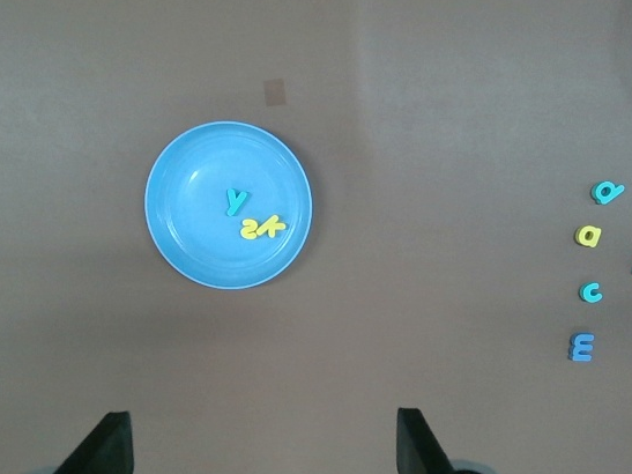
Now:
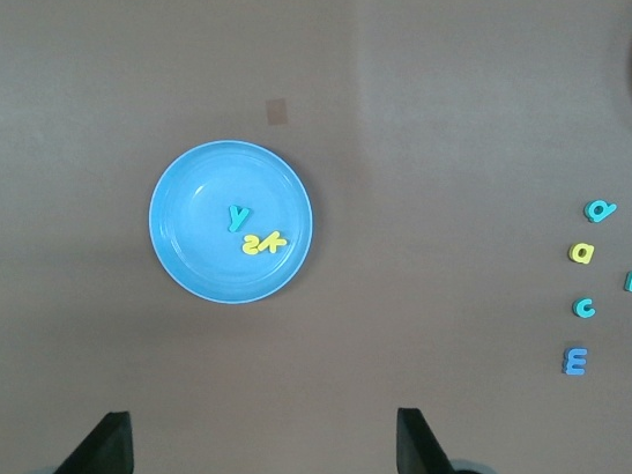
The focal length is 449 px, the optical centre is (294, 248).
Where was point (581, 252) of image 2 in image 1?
[588, 235]
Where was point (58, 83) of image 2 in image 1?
[51, 65]
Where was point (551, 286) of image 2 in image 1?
[557, 270]
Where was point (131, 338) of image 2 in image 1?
[127, 325]
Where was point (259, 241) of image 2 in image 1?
[257, 225]
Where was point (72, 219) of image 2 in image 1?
[66, 204]
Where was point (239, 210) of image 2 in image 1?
[237, 194]
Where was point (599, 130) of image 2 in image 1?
[606, 108]
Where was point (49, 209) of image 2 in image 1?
[43, 194]
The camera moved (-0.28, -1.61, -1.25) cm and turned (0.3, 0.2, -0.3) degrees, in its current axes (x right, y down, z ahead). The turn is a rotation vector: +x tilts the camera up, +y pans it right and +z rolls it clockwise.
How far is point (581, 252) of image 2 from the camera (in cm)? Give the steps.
Match in image 1: (588, 235)
Lens distortion: small
With the camera's turn undone = (588, 235) rotated by (-0.3, -0.2, 0.3) degrees = (586, 239)
Parallax in y = 239 - 252 = -13 px
Pixels from centre = 239 - 248 = -9 px
Depth = (focal length × move down - pixels from centre × move ahead) / parallax = (449 × (-1.61) - (-9) × (-1.25)) / (-13) = (-722.89 - 11.25) / (-13) = -734.14 / (-13) = 56.5 cm
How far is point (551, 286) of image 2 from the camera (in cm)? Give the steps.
Match in image 1: (557, 270)
Lens distortion: small
With the camera's turn undone = (557, 270) rotated by (-0.3, -0.2, 0.3) degrees = (555, 274)
Parallax in y = 274 - 286 = -12 px
Pixels from centre = 274 - 248 = 26 px
Depth = (focal length × move down - pixels from centre × move ahead) / parallax = (449 × (-1.61) - 26 × (-1.25)) / (-12) = (-722.89 - (-32.5)) / (-12) = -690.39 / (-12) = 57.5 cm
